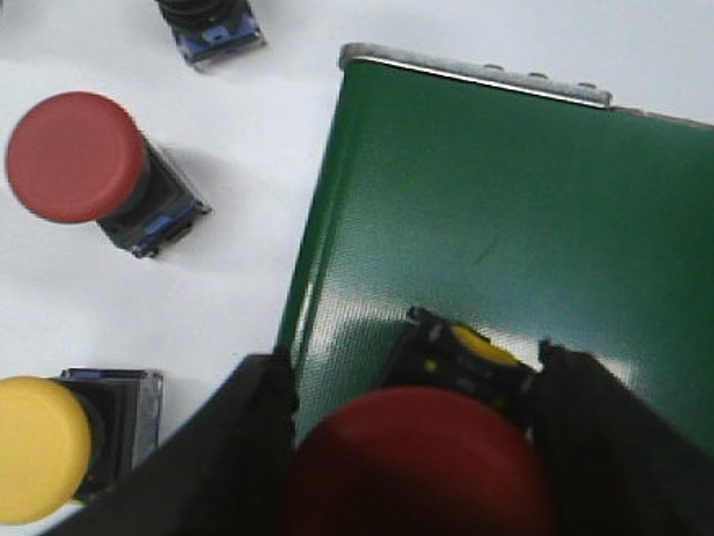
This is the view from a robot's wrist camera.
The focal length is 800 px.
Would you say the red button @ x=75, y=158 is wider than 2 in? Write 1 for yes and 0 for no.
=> 0
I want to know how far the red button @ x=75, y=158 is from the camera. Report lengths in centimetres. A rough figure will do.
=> 22 cm or so.
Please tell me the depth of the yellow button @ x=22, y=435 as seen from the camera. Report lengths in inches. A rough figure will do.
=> About 8 in from the camera.
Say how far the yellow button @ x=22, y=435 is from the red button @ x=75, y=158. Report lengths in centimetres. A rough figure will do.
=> It's about 8 cm.
